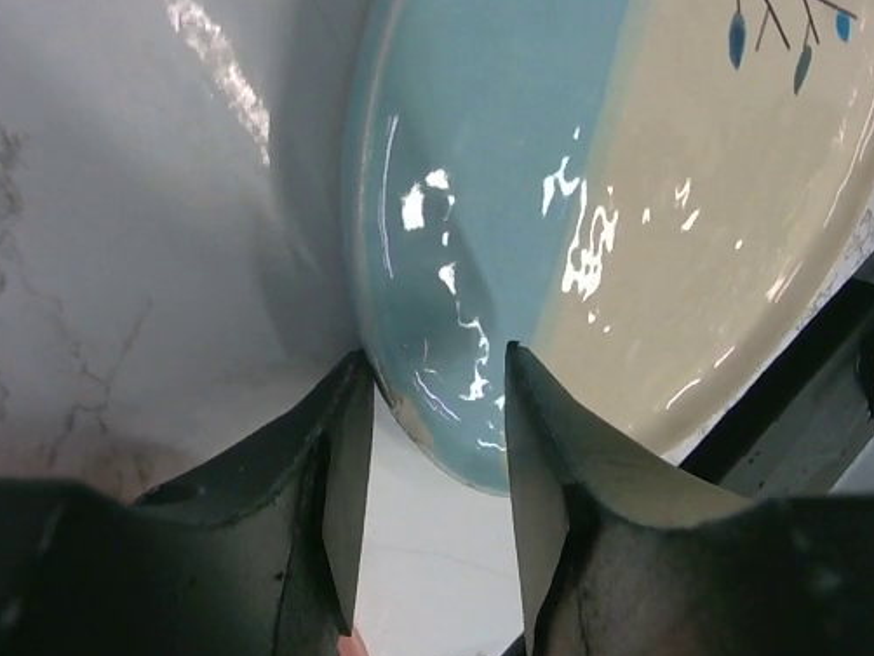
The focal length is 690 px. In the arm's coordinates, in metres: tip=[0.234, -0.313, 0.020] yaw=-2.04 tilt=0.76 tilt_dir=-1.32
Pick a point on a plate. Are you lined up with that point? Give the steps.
Plate: pixel (636, 66)
Going straight down, the gripper lands at: (418, 350)
Error right in the image ≈ 0.061 m
Error up in the image ≈ 0.058 m
Image right, in the arm's axes = (cos(yaw), sin(yaw)) = (cos(-2.04), sin(-2.04)) = (-0.452, -0.892)
Image up, in the arm's axes = (-sin(yaw), cos(yaw)) = (0.892, -0.452)
Move = error right × image right + error up × image up = 0.061 × (-0.452, -0.892) + 0.058 × (0.892, -0.452) = (0.024, -0.081) m
New position = tip + move = (0.234, -0.313) + (0.024, -0.081) = (0.258, -0.394) m
Distance to move = √(0.024² + (-0.081)²) = 0.084 m
Lined up (within 0.02 m)? 0.084 ≥ 0.02, so no
